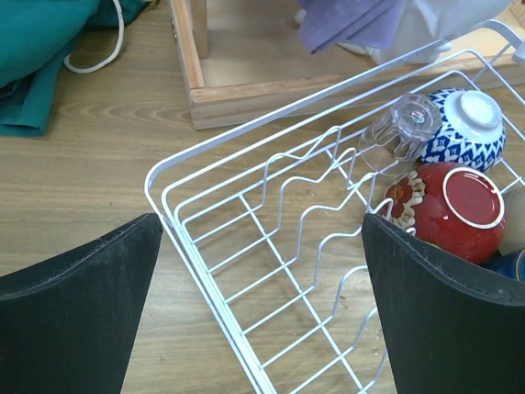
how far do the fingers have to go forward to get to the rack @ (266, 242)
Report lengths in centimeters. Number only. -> 9.7
